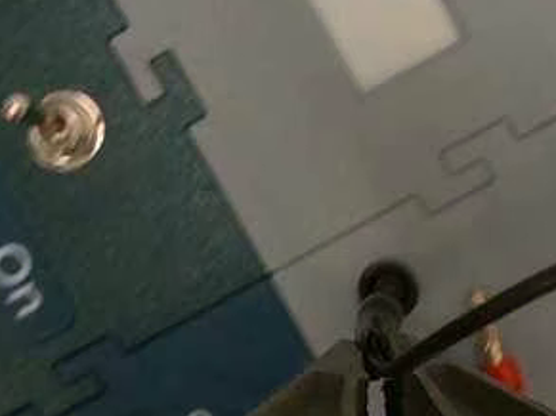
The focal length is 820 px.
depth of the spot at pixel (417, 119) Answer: 0.175 metres
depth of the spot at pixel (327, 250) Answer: 0.179 metres
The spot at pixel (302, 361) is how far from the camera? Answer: 0.181 metres
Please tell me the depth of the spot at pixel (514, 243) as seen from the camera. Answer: 0.175 metres
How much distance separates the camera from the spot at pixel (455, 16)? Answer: 0.172 metres
